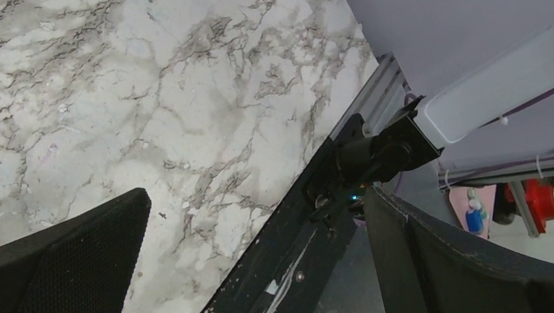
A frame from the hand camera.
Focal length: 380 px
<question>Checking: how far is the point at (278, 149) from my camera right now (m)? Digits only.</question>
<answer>0.470</answer>
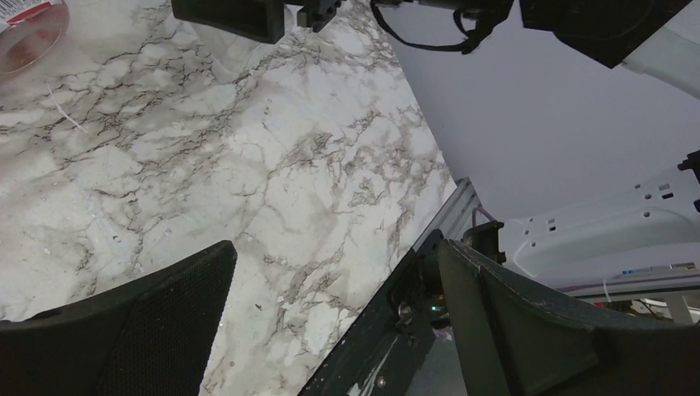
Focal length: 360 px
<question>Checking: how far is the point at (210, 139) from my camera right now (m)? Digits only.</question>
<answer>0.347</answer>
